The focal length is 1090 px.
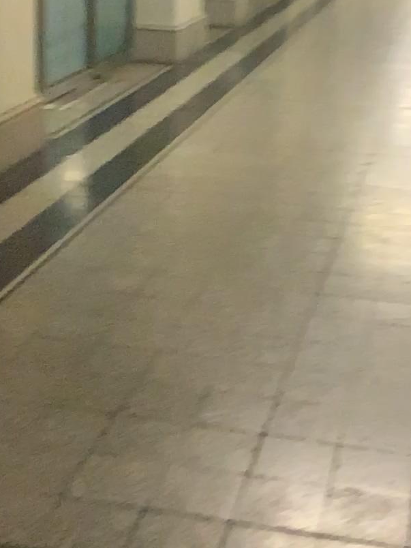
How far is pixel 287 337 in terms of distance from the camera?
3474 mm

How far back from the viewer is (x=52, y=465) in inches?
108

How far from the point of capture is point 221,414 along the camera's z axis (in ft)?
9.87

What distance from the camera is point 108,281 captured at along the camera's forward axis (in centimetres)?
388

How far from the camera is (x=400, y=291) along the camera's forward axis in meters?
3.84

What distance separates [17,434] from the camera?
288cm

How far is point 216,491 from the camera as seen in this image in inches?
104

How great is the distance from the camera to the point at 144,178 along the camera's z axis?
495 cm
